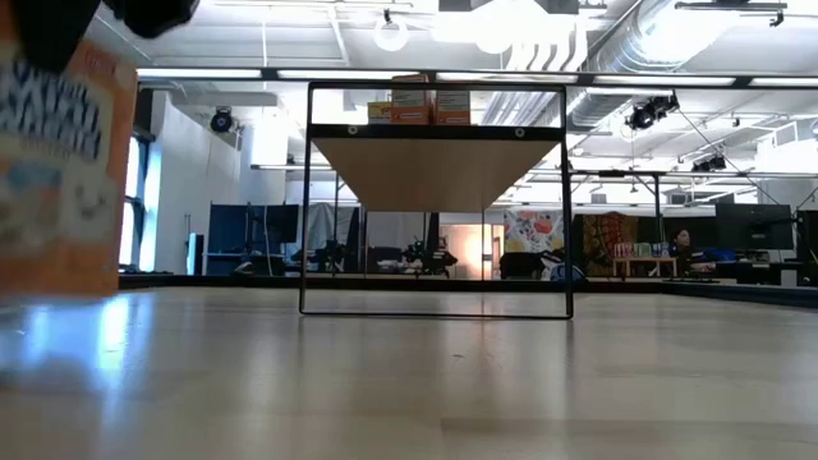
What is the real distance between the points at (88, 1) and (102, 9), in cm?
10.7
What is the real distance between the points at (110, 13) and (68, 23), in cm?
11.5
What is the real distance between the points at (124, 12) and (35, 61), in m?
0.118
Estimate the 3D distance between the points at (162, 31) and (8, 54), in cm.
9.0
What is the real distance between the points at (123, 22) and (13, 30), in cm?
7.8
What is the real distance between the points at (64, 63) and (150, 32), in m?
0.115
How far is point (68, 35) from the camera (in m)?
0.183
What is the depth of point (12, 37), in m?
0.210
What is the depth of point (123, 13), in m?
0.267
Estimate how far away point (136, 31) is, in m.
0.274
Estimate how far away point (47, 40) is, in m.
0.177
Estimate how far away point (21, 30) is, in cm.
17.3
